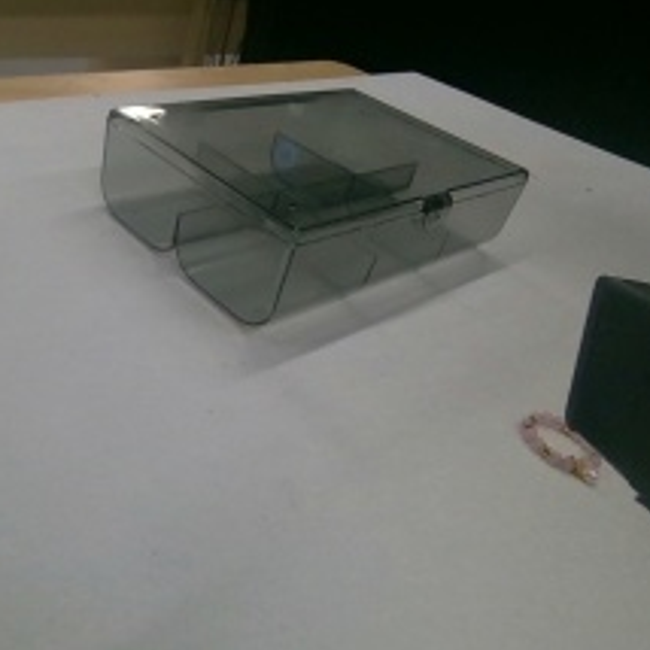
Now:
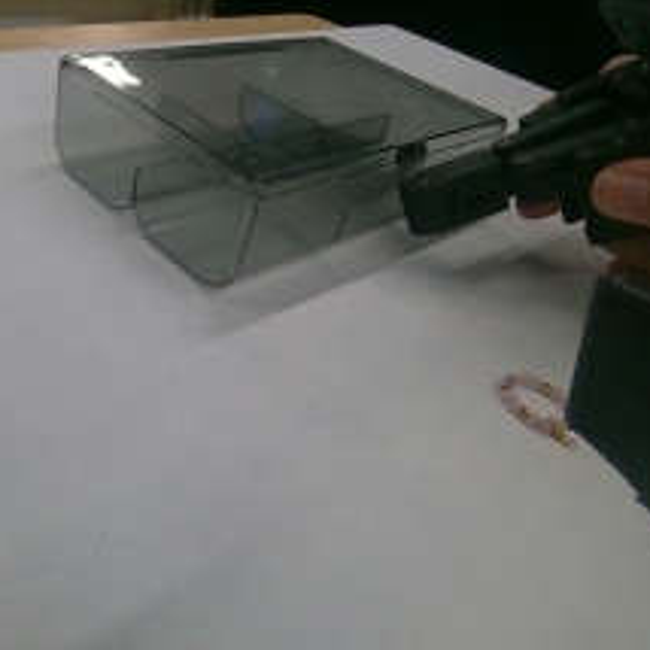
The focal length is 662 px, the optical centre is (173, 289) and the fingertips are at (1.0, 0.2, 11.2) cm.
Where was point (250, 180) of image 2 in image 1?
[287, 228]
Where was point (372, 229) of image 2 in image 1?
[400, 274]
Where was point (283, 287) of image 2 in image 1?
[316, 327]
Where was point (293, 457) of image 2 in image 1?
[325, 486]
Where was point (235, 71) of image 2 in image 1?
[268, 121]
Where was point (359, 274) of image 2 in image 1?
[388, 317]
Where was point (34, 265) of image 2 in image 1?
[83, 302]
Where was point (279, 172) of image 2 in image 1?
[314, 220]
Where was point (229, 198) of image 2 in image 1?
[265, 242]
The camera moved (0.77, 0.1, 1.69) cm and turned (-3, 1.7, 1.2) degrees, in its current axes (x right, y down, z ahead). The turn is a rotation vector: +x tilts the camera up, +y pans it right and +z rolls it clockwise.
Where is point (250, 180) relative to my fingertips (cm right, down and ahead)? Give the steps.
Same point in image 1: (287, 228)
Lens distortion: small
Corrected for the turn = (287, 228) rotated by (3, -1.7, -1.2) degrees = (266, 191)
Shift in x = 266 - 250 = 16 px
Pixels from centre = 266 - 173 = 93 px
Depth = (focal length × move right - pixels from centre × move ahead) / shift = (662 × 0.77 - 93 × 1.69) / 16 = (509.74 - 157.17) / 16 = 352.57 / 16 = 22.0 cm
Right of the camera = (x - centre x) × depth / focal length = (250 - 173) × 22.0 / 662 = 2.6 cm
Down from the camera = (y - centre y) × depth / focal length = (180 - 289) × 22.0 / 662 = -3.6 cm
Offset = (right, down, depth) - fingertips = (2.6, -3.6, 22.0) - (1.0, 0.2, 11.2) = (1.6, -3.8, 10.8) cm
Between the fingers? no
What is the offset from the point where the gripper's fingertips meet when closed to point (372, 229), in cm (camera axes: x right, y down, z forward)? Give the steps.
Same point in image 1: (400, 274)
Lens distortion: small
Corrected for the turn = (400, 274) rotated by (3, -1.7, -1.2) degrees = (378, 235)
Shift in x = 378 - 372 = 6 px, too small to triangulate
Depth ≈ 30.2 cm
Right of the camera = (x - centre x) × depth / focal length = (372 - 173) × 30.2 / 662 = 9.1 cm
Down from the camera = (y - centre y) × depth / focal length = (229 - 289) × 30.2 / 662 = -2.7 cm
Offset = (right, down, depth) - fingertips = (9.1, -2.7, 30.2) - (1.0, 0.2, 11.2) = (8.1, -2.9, 19.0) cm
Between the fingers? no
